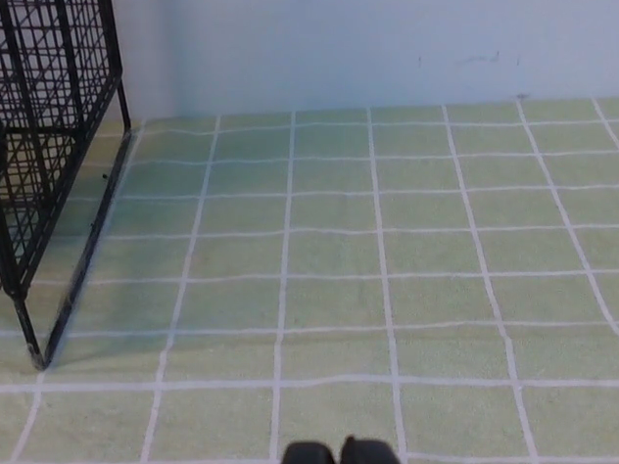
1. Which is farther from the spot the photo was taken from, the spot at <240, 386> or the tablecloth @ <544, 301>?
the tablecloth @ <544, 301>
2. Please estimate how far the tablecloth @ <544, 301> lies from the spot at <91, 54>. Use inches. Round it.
11 in
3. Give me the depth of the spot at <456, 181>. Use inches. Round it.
20 in
